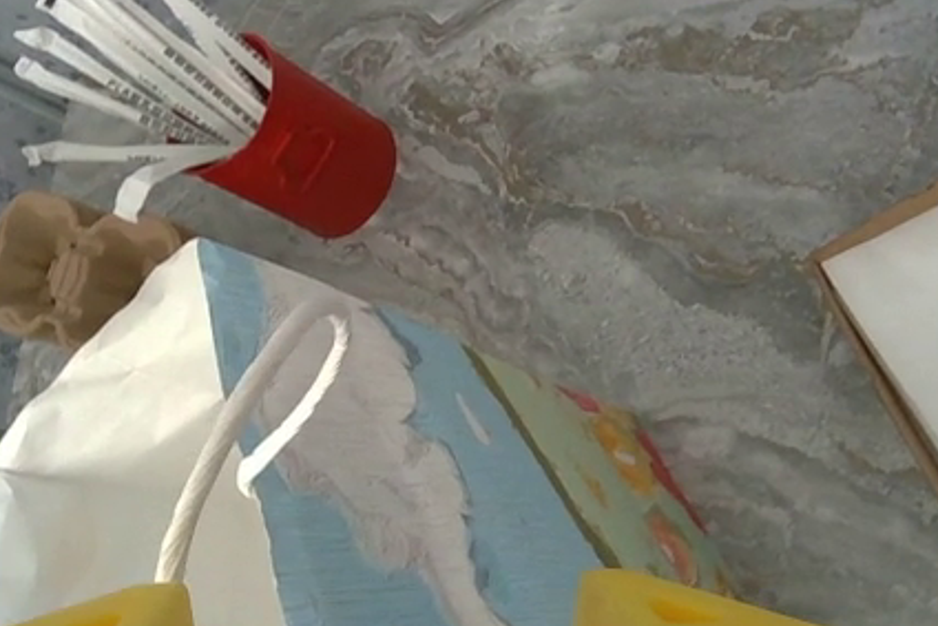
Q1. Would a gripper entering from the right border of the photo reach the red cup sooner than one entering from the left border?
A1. no

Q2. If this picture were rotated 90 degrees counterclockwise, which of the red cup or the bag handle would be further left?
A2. the red cup

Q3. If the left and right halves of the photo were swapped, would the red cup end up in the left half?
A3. no

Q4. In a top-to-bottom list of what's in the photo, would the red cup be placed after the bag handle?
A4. no

